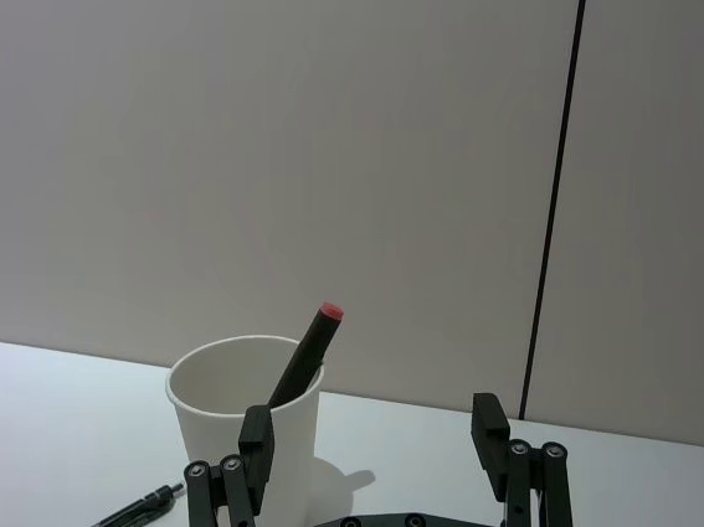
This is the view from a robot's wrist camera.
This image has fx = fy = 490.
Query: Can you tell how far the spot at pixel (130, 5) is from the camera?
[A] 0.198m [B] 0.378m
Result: B
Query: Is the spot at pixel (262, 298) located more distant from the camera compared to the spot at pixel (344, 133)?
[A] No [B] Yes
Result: B
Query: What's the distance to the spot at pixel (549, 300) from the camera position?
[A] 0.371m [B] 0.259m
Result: A
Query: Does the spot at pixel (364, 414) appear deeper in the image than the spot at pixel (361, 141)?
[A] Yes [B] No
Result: A
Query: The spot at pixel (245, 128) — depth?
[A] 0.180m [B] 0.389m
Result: B
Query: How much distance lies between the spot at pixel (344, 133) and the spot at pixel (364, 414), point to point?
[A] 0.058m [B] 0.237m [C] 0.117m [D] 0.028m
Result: B
